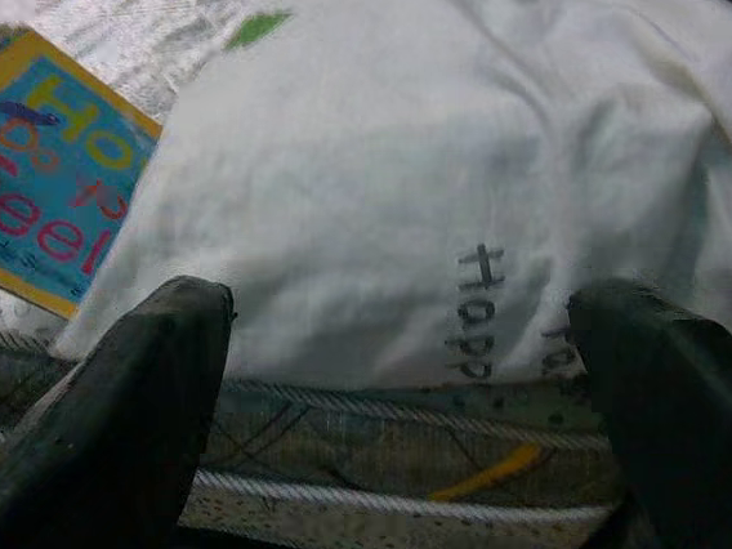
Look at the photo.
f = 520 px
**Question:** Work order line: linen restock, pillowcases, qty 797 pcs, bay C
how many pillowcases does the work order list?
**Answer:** The work order lists 797 pcs of pillowcases.

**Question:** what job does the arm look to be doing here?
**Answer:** Unclear, maybe handling white fabric

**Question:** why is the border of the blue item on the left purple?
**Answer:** The border of the blue item on the left is yellow-orange, not purple.

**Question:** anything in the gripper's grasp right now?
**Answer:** Nothing clearly held

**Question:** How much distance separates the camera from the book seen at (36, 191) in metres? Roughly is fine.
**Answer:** 0.29 metres

